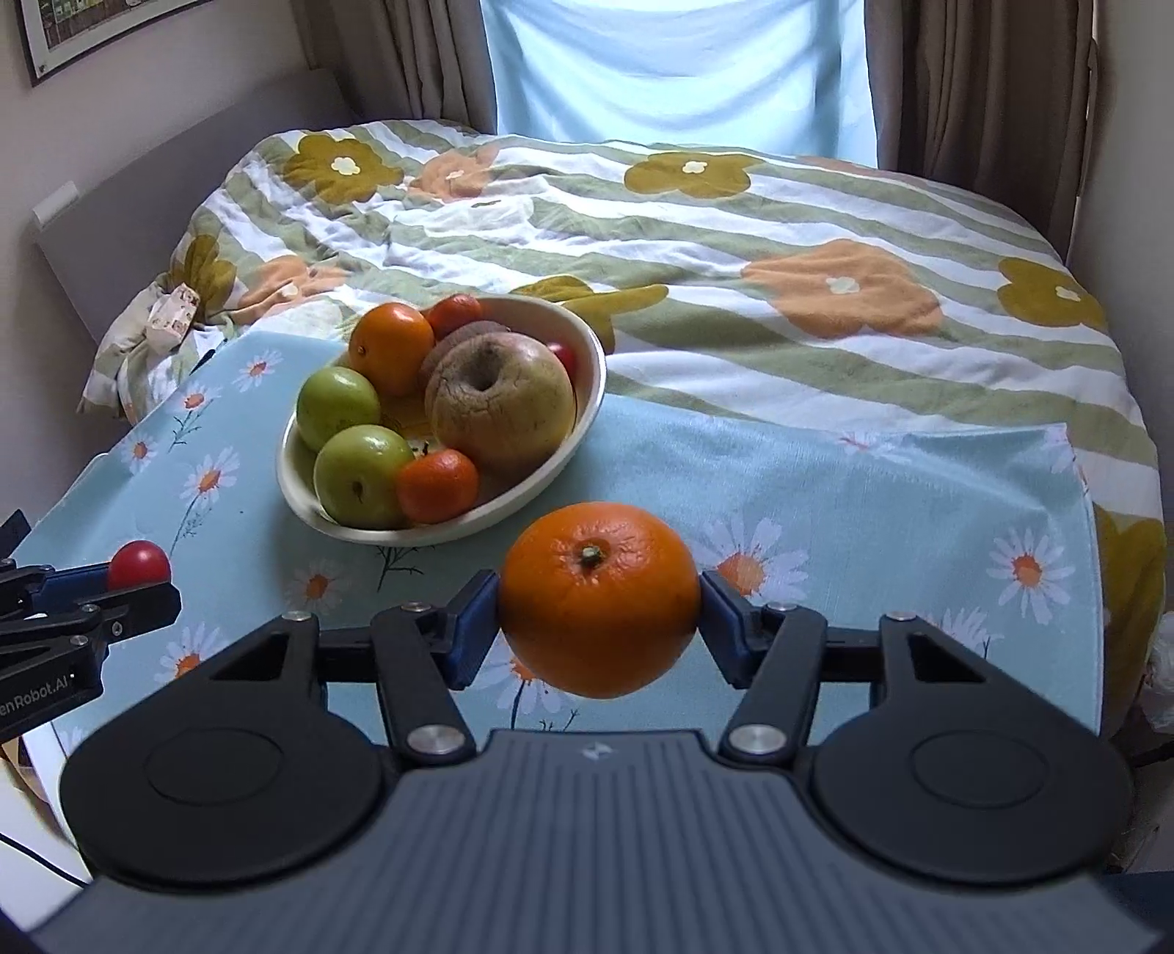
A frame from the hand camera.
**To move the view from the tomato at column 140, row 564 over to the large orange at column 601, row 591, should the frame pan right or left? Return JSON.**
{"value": "right"}

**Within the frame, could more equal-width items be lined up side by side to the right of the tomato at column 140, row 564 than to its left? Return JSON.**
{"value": "yes"}

